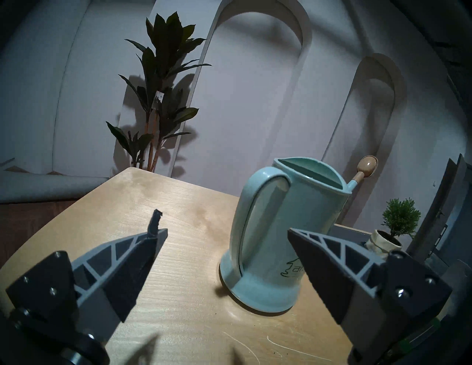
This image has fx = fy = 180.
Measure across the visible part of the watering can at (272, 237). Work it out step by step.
Physical size ≈ 22.9 cm
Opposite edges: (236, 298), (319, 161)
Apparent size = √((319 - 236)² + (298 - 161)²) = 160 px
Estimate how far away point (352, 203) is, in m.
1.99
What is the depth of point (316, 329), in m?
0.23
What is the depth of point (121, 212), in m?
0.35
